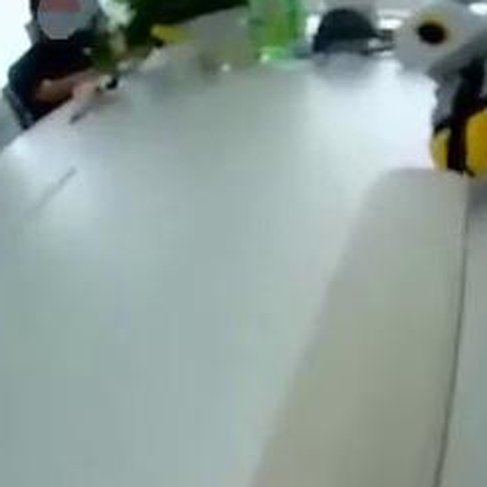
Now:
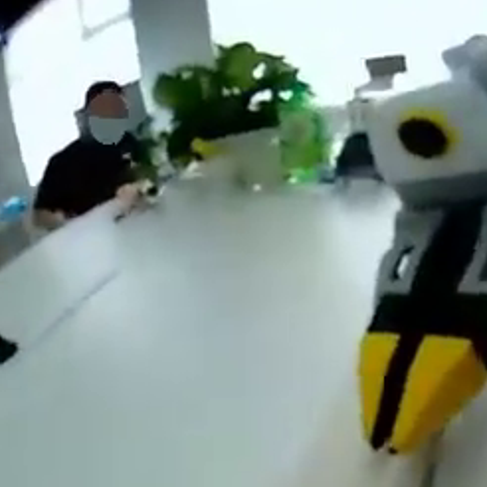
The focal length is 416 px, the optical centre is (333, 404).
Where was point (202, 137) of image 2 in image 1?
[163, 23]
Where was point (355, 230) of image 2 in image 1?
[338, 105]
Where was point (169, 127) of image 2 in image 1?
[125, 18]
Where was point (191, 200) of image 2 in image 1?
[154, 89]
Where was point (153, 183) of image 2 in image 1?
[112, 77]
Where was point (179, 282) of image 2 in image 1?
[143, 172]
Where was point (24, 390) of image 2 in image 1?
out of view
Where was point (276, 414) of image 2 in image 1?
[264, 313]
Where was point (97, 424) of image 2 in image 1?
[63, 345]
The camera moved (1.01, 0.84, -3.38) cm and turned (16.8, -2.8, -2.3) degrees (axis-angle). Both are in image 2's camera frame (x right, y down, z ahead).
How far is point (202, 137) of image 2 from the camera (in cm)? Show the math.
In image 1: (163, 23)
Lens distortion: too large to triangulate
Depth: about 73.7 cm
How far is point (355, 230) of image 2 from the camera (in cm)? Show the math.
In image 1: (338, 105)
Lens distortion: too large to triangulate
Depth: about 49.5 cm
